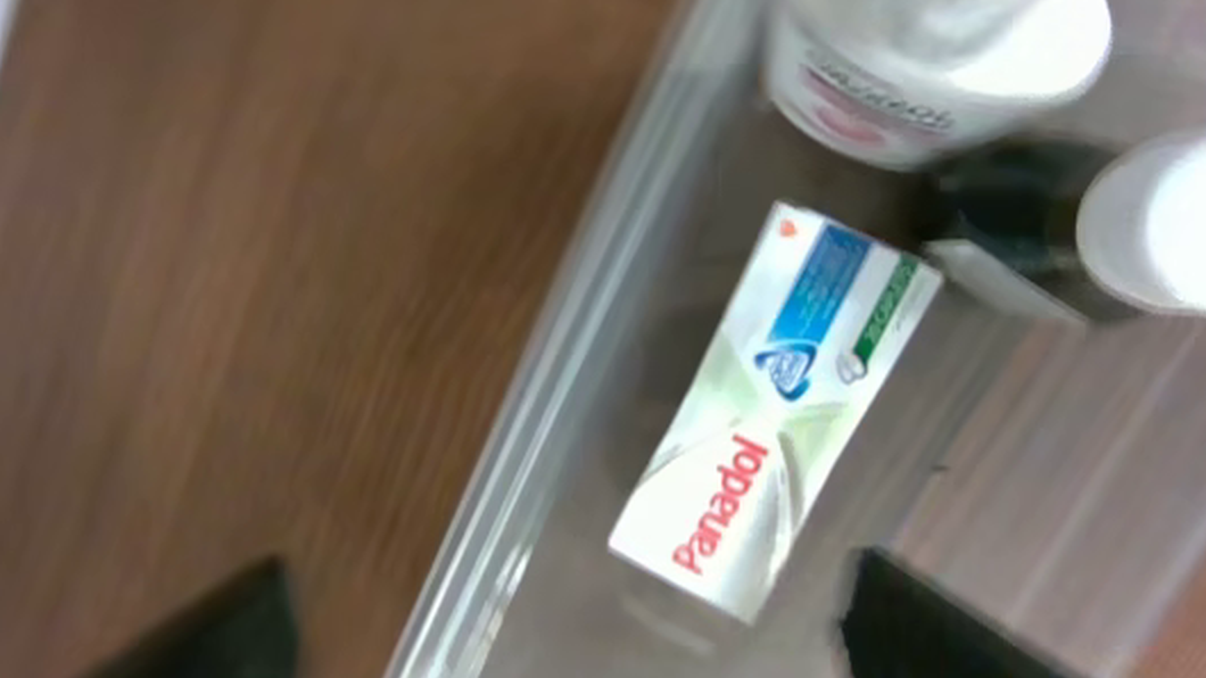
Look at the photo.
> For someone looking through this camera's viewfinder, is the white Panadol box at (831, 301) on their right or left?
Right
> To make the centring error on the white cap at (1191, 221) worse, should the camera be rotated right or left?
Left
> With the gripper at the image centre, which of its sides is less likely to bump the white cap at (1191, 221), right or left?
Left
